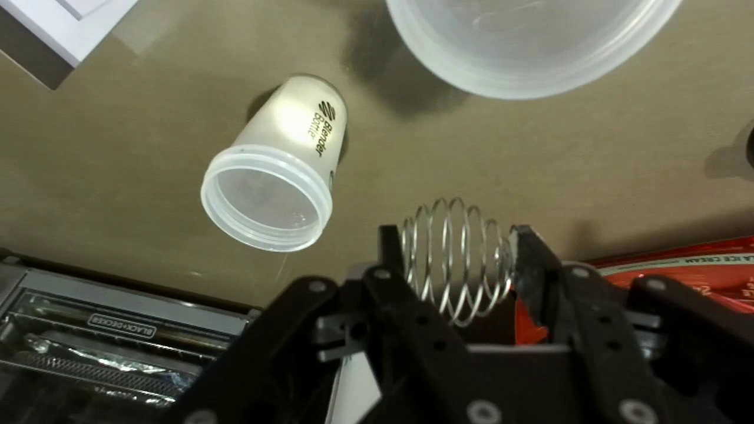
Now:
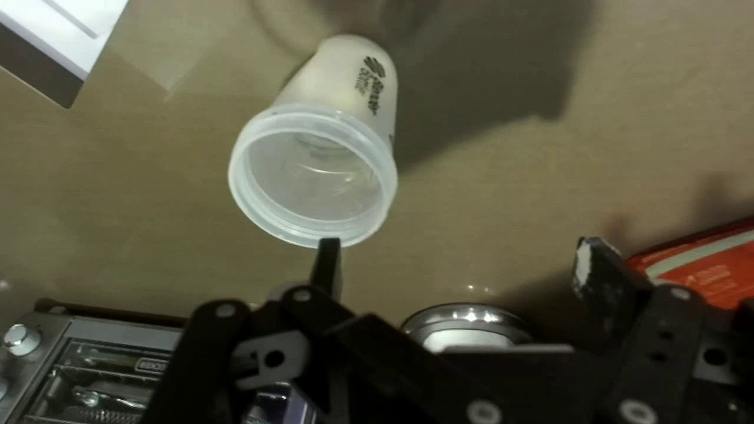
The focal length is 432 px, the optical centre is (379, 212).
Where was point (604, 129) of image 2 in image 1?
[506, 177]
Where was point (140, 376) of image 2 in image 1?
[91, 330]
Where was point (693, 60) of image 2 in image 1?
[571, 139]
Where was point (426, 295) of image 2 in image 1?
hidden
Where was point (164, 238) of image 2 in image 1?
[127, 210]
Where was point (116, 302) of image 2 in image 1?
[72, 259]
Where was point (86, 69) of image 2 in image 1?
[79, 58]
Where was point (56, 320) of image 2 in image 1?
[12, 269]
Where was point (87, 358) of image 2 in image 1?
[39, 308]
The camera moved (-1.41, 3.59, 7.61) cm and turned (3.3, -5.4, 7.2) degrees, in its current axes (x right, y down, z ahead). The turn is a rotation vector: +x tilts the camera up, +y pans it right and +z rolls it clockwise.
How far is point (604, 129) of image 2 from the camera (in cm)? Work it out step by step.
Match in image 1: (506, 177)
Lens distortion: small
With the camera's turn undone = (506, 177) rotated by (-3.3, 5.4, -7.2) degrees = (547, 183)
Disparity in x = 547 - 604 = -57 px
Pixels from centre = 547 - 379 = 168 px
Depth = (focal length * move right - pixels from centre * move ahead) / disparity = (432 * (-1.41) - 168 * 7.61) / (-57) = (-609.12 - 1278.48) / (-57) = -1887.6 / (-57) = 33.1 cm
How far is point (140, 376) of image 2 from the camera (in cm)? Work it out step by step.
Match in image 1: (91, 330)
Lens distortion: small
With the camera's turn undone = (91, 330) rotated by (-3.3, 5.4, -7.2) degrees = (159, 382)
Disparity in x = 159 - 140 = 19 px
Pixels from centre = 159 - 379 = -220 px
Depth = (focal length * move right - pixels from centre * move ahead) / disparity = (432 * (-1.41) - (-220) * 7.61) / 19 = (-609.12 - (-1674.2)) / 19 = 1065.08 / 19 = 56.1 cm
